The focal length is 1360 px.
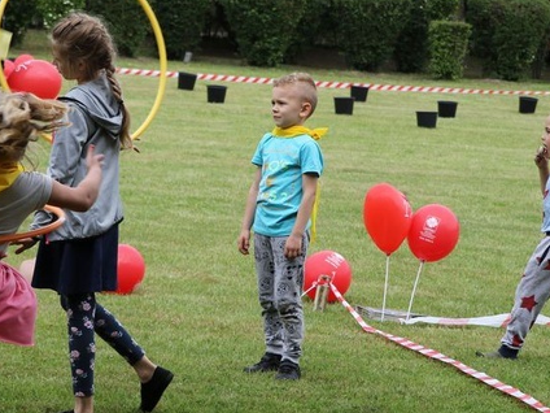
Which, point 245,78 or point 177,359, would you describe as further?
point 245,78

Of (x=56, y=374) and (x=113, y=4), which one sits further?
(x=113, y=4)

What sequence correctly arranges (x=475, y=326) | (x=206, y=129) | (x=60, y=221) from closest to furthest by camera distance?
1. (x=60, y=221)
2. (x=475, y=326)
3. (x=206, y=129)

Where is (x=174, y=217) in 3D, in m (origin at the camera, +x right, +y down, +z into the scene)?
(-0.88, 0.10, 11.85)

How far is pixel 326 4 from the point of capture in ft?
109

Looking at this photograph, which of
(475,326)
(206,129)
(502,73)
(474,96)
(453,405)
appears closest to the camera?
(453,405)

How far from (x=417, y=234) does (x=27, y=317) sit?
14.2ft

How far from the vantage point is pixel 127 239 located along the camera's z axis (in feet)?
35.1

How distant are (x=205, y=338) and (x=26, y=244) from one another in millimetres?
2271

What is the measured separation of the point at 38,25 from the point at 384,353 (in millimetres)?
27470

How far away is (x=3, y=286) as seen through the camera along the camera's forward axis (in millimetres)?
4773

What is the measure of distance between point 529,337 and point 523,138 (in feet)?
40.5

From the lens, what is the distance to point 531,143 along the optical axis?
19.9 metres

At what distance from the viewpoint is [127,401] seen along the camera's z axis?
6348 millimetres

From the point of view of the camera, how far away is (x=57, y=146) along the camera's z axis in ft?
18.5

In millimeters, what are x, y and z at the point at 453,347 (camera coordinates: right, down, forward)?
(1052, 832, 8074)

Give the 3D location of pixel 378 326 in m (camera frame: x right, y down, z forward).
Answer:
(0.64, 0.75, 8.48)

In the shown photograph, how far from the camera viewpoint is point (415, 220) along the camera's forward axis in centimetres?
877

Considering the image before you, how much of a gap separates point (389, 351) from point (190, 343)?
1.15 metres

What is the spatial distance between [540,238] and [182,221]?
10.4ft

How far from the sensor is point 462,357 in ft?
25.6

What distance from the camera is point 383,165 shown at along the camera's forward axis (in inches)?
646

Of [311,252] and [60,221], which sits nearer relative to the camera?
[60,221]
